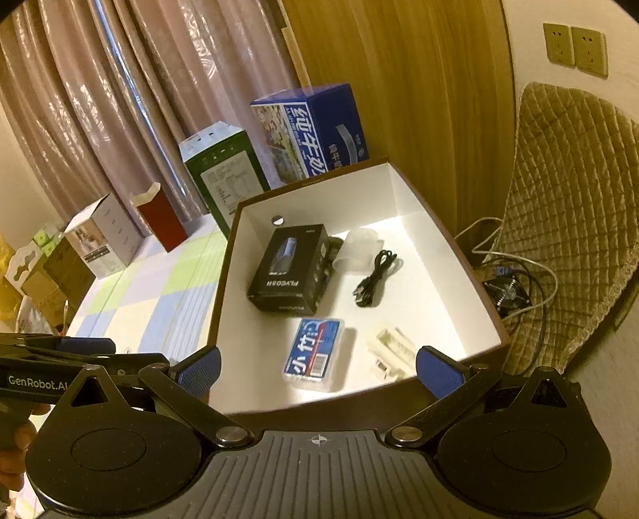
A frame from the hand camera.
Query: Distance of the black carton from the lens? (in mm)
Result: About 373 millimeters from the camera.
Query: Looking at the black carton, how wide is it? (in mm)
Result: It's about 89 millimeters across.
